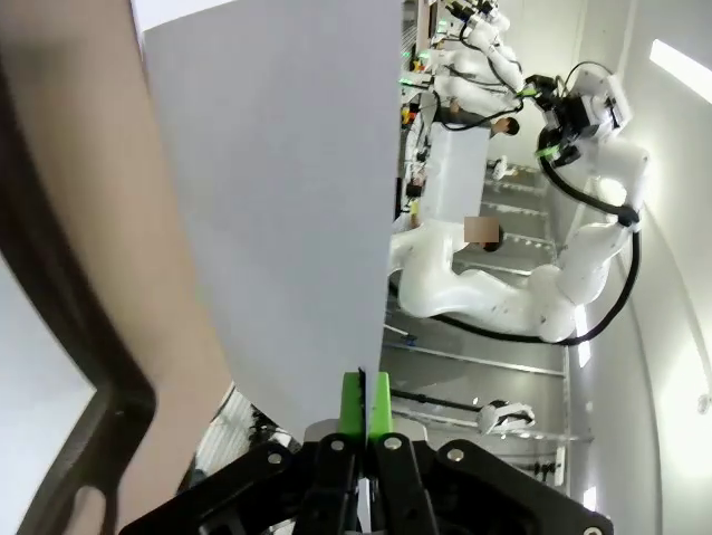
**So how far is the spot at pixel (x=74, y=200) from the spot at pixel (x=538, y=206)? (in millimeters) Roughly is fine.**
6099 mm

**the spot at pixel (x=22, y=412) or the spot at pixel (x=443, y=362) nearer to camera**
The spot at pixel (x=22, y=412)

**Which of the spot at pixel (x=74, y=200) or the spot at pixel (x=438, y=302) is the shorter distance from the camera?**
The spot at pixel (x=74, y=200)

